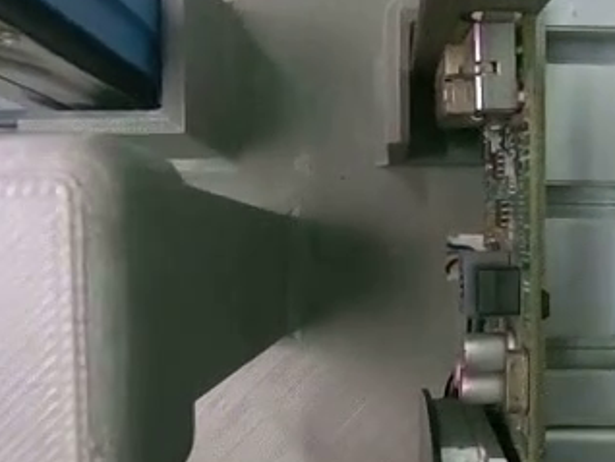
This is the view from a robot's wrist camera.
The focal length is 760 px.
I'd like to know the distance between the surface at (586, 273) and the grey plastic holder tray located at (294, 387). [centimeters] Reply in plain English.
Measured point to point, the surface at (586, 273) and the grey plastic holder tray located at (294, 387) are 8.1cm apart.
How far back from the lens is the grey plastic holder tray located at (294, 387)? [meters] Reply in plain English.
From the viewpoint of this photo, the grey plastic holder tray located at (294, 387) is 0.194m away.
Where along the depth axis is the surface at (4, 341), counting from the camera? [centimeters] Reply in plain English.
In this image, the depth of the surface at (4, 341) is roughly 5.4cm.
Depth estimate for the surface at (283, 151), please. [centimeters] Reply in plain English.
The distance from the camera to the surface at (283, 151) is 19.5cm.
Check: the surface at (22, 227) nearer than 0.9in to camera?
No.
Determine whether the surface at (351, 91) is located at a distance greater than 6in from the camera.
Yes.
